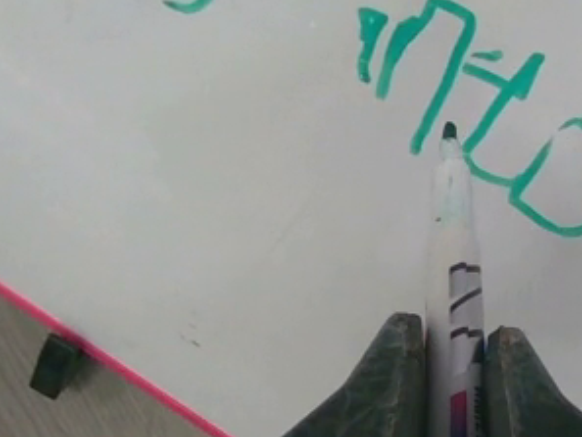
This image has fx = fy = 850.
The camera sees the spot at <486, 200> at a depth of 251 millimetres.
The depth of the spot at <59, 343> is 379 millimetres.
For the spot at <132, 57> versus the spot at <361, 388>, closer to the camera is the spot at <361, 388>.
Measured from the camera, the spot at <490, 48> is 227 millimetres away.
Seen from the camera, the spot at <204, 240> lies at a depth of 318 millimetres.
The picture puts the spot at <8, 236> at a depth of 373 millimetres.
The estimated distance from the spot at <8, 236> to the spot at <490, 48> is 227 millimetres.
